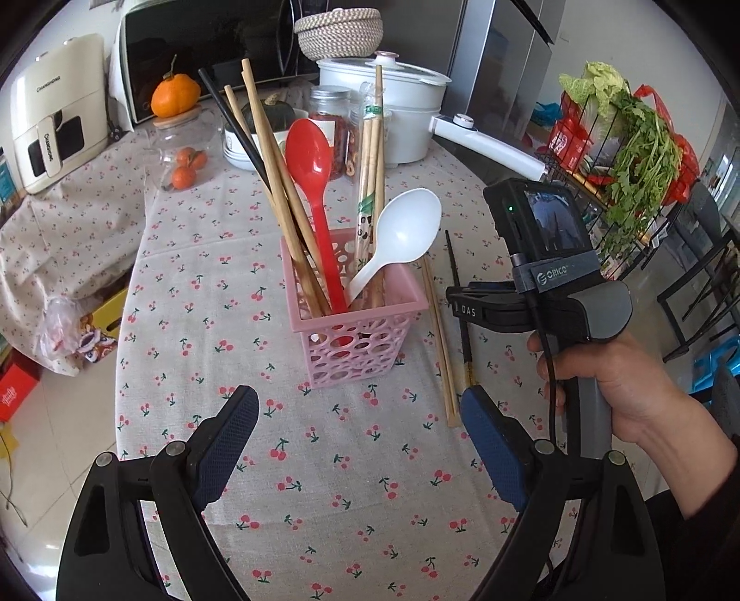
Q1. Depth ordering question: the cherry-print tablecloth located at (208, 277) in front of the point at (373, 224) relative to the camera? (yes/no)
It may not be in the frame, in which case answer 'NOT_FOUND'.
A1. No

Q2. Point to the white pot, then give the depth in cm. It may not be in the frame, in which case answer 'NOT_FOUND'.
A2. (397, 109), 35.2 cm

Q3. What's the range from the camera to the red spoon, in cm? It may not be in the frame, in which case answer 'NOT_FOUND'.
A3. 15.4 cm

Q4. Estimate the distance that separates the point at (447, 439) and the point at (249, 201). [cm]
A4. 38.0 cm

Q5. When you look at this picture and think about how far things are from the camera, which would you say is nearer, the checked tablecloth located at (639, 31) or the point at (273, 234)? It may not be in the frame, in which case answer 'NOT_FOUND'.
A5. NOT_FOUND

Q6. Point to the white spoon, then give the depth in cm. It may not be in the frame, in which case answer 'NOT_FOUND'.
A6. (397, 236), 16.9 cm

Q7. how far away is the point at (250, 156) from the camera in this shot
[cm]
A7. 14.0 cm

